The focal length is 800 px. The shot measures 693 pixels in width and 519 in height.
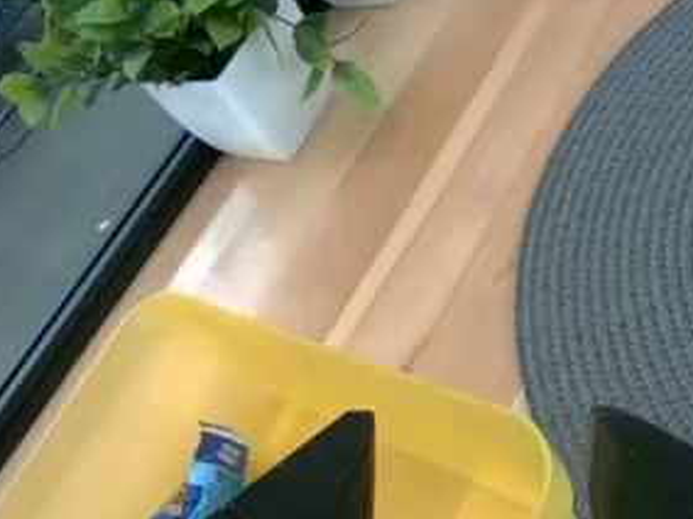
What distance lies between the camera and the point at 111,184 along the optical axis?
2276mm

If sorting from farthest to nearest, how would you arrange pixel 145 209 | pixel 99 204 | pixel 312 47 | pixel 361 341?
1. pixel 99 204
2. pixel 145 209
3. pixel 312 47
4. pixel 361 341

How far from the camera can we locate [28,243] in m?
2.34

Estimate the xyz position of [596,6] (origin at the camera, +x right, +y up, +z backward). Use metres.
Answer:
(0.121, 0.122, -0.383)

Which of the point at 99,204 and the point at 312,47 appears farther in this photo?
the point at 99,204

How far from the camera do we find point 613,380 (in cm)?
26.5

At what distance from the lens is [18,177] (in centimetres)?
262.5

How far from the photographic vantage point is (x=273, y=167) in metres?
0.44

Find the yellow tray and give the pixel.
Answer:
(302, 400)

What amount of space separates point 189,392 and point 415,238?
11.7 cm

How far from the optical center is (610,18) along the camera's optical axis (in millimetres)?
372

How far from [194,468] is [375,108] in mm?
214

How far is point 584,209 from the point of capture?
31.4 cm

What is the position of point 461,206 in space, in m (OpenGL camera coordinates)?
(0.051, 0.023, -0.350)

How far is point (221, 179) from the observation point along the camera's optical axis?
455 millimetres

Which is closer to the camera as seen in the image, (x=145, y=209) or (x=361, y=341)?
(x=361, y=341)

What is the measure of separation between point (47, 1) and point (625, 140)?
0.852 ft

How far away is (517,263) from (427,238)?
0.05 m
